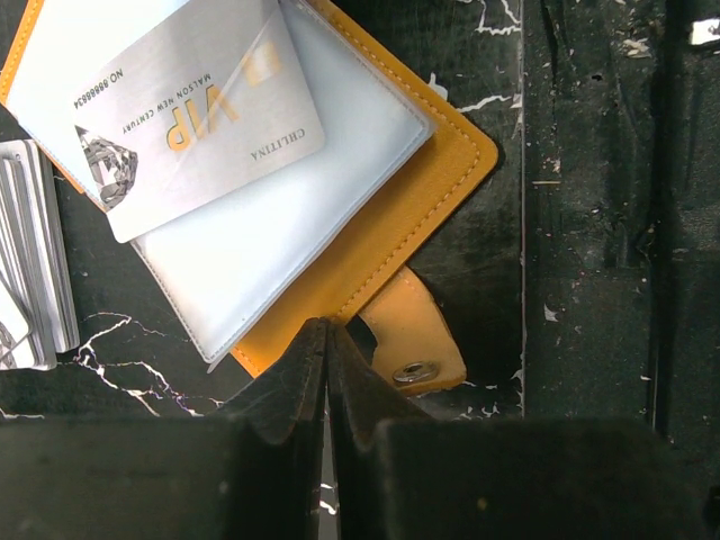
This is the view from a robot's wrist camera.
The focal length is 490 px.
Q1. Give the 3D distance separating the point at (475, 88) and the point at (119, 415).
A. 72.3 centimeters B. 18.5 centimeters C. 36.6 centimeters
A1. B.

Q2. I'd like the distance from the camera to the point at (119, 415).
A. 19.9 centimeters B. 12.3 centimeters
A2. A.

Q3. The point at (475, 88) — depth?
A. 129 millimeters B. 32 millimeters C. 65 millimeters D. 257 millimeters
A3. A.

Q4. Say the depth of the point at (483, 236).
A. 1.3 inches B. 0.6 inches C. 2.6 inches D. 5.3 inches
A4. D.

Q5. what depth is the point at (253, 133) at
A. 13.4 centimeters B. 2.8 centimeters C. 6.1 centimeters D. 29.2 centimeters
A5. A.

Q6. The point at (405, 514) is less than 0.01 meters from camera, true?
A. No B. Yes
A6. A.

